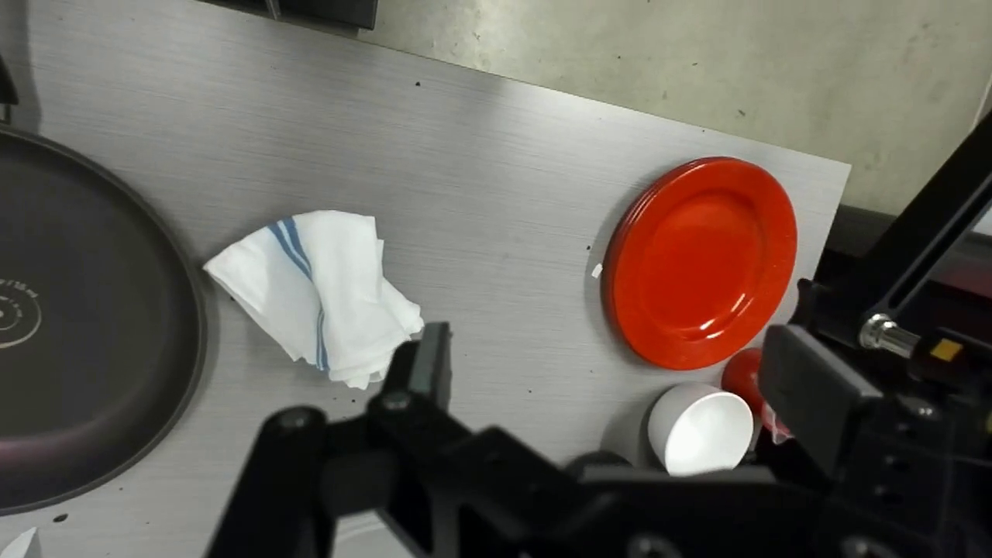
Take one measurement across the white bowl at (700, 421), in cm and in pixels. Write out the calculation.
Real span: about 11.5 cm
Opposite edges: (648, 434), (753, 419)
Span in the image = sqrt((753 - 648)^2 + (434 - 419)^2) = 106 px
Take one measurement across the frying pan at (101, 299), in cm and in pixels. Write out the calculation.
Real span: about 23.7 cm
Opposite edges: (102, 168), (102, 482)
Span in the image = 482 - 168 = 314 px
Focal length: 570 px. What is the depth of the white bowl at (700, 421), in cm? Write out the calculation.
Depth = focal length * real span / span in the image = 570 * 11.5 / 106 = 61.8 cm
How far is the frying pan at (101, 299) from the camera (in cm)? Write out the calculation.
Depth = focal length * real span / span in the image = 570 * 23.7 / 314 = 43.0 cm
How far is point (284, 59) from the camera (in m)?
0.43
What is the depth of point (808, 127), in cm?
161.6
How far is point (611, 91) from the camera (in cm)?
139.1
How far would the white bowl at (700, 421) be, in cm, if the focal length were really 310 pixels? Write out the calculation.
Depth = focal length * real span / span in the image = 310 * 11.5 / 106 = 33.6 cm
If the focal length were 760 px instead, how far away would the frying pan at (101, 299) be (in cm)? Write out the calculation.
Depth = focal length * real span / span in the image = 760 * 23.7 / 314 = 57.4 cm
